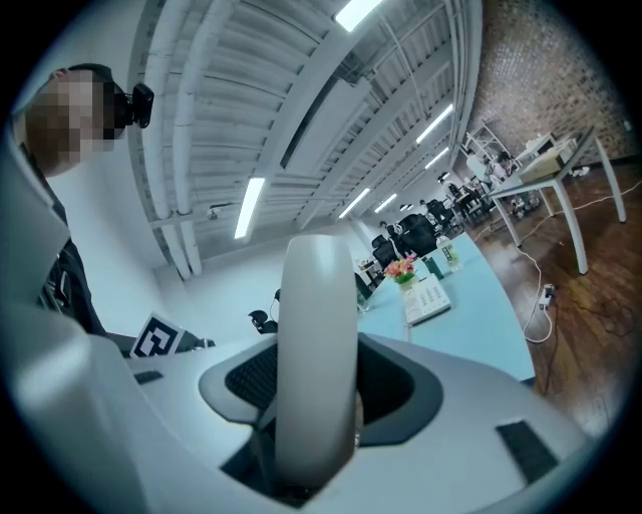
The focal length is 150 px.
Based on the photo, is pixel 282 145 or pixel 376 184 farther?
pixel 376 184

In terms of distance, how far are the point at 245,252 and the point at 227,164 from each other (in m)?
1.804

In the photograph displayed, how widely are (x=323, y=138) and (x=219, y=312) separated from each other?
3.154 metres

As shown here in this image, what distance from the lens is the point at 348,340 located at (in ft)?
0.253

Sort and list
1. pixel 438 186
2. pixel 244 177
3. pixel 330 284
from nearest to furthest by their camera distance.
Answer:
pixel 330 284
pixel 244 177
pixel 438 186

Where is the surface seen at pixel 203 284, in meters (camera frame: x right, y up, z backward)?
(-2.105, -0.506, -2.297)

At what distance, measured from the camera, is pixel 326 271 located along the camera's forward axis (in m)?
0.086

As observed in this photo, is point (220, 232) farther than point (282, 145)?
Yes

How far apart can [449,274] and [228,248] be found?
3.328 m

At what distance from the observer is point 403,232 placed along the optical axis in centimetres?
155.9

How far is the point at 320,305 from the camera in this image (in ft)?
0.259

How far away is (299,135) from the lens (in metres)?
1.629

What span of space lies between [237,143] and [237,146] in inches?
1.64

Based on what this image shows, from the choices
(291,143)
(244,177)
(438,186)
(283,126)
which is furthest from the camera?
(438,186)

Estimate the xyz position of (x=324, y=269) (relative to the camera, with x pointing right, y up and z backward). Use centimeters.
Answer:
(0.2, -0.8, -8.6)

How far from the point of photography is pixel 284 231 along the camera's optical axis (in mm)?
3767

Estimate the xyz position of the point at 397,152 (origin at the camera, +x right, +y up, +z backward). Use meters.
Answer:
(2.007, 2.717, -3.238)

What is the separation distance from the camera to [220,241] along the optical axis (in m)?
2.760

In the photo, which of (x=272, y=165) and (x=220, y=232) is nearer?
(x=272, y=165)

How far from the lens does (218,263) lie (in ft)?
8.557

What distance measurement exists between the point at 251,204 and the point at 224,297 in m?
1.721

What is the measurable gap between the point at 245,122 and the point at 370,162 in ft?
10.557

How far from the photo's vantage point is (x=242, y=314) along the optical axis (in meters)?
2.382
